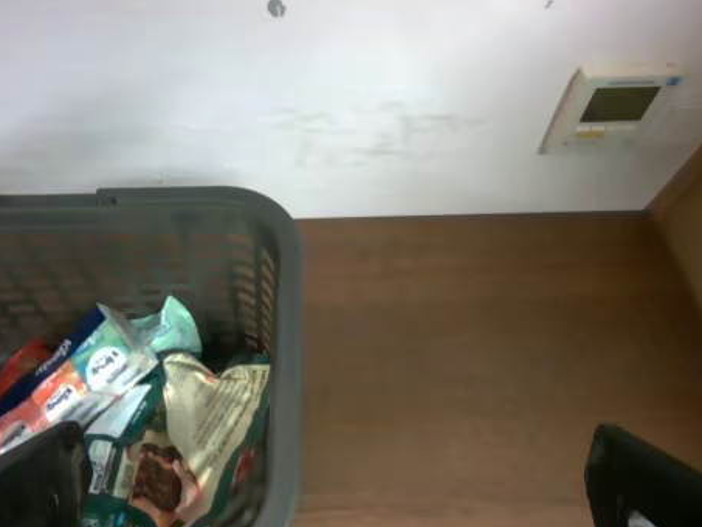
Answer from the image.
Input: Okay, pixel (89,273) versus pixel (585,244): which one's closer to the camera?
1. pixel (585,244)
2. pixel (89,273)
Output: 2
Input: Give the depth of pixel (95,103) relative to the camera.
1. 89 centimetres
2. 136 centimetres
3. 58 centimetres
4. 37 centimetres
Output: 3
Input: Give the depth of pixel (519,64) relative to the camera.
1. 58 centimetres
2. 27 centimetres
3. 39 centimetres
4. 19 centimetres
Output: 1
Input: Give the depth of pixel (371,492) relative to the camera.
1. 30 centimetres
2. 56 centimetres
3. 16 centimetres
4. 9 centimetres
Output: 2
